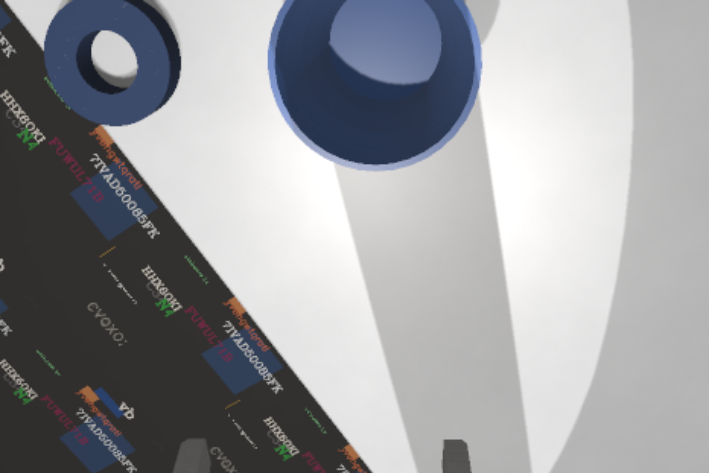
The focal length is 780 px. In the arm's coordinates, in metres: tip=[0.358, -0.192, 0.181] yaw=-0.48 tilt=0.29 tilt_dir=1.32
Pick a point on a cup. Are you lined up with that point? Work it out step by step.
Cup: at (375, 76)
Going straight down, the gripper lands at: (397, 122)
Error right in the image ≈ -0.013 m
Error up in the image ≈ 0.017 m
Image right, in the arm's axes = (cos(yaw), sin(yaw)) = (cos(-0.48), sin(-0.48)) = (0.887, -0.462)
Image up, in the arm's axes = (-sin(yaw), cos(yaw)) = (0.462, 0.887)
Move = error right · image right + error up · image up = -0.013 · (0.887, -0.462) + 0.017 · (0.462, 0.887) = (-0.004, 0.021) m
Goal = tip + move = (0.358, -0.192) + (-0.004, 0.021) = (0.354, -0.171) m
Distance to move = √((-0.004)² + 0.021²) = 0.021 m
Lined up (within 0.02 m)? 0.021 ≥ 0.02, so no
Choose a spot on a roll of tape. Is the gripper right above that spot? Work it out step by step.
Roll of tape: at (82, 75)
Going straight down, the gripper lands at: (397, 122)
Error right in the image ≈ -0.164 m
Error up in the image ≈ 0.018 m
Image right, in the arm's axes = (cos(yaw), sin(yaw)) = (cos(-0.48), sin(-0.48)) = (0.887, -0.462)
Image up, in the arm's axes = (-sin(yaw), cos(yaw)) = (0.462, 0.887)
Move = error right · image right + error up · image up = -0.164 · (0.887, -0.462) + 0.018 · (0.462, 0.887) = (-0.137, 0.092) m
Goal = tip + move = (0.358, -0.192) + (-0.137, 0.092) = (0.221, -0.100) m
Distance to move = √((-0.137)² + 0.092²) = 0.165 m
Lined up (within 0.02 m)? 0.165 ≥ 0.02, so no
